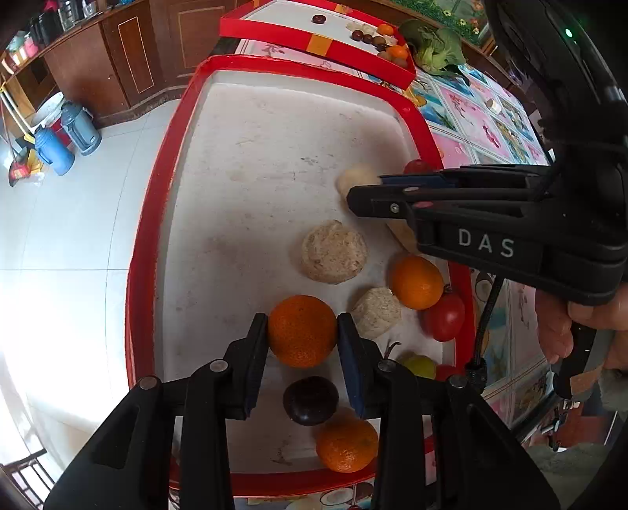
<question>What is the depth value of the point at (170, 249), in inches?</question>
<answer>Estimated at 5.0 in.</answer>
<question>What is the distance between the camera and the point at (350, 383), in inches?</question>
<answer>Its depth is about 3.2 in.</answer>
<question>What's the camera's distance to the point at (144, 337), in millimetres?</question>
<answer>Depth: 94 mm.</answer>
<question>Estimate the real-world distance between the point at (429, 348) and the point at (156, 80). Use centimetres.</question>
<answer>Estimated: 155.4 cm.</answer>
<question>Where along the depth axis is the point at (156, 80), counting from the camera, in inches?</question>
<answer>Depth: 34.5 in.</answer>
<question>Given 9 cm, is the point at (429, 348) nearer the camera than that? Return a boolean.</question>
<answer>false</answer>
